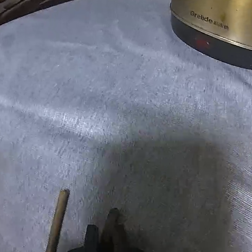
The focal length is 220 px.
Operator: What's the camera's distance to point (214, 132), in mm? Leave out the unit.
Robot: 157
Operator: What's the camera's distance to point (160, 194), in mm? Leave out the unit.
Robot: 130
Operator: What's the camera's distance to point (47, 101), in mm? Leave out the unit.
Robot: 188
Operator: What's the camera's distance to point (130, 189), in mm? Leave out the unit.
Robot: 133
